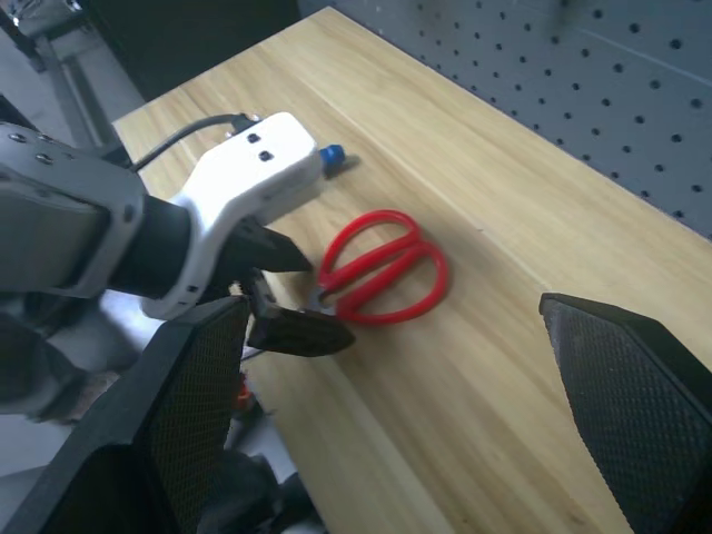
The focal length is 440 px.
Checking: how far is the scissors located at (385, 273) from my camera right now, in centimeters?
Roughly 30.0 cm.
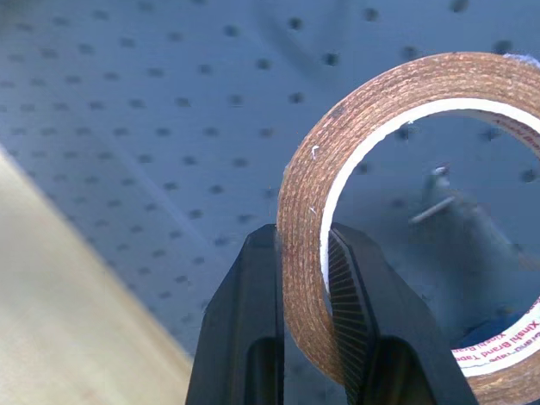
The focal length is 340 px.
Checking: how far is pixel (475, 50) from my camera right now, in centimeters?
Roughly 12.7 cm.
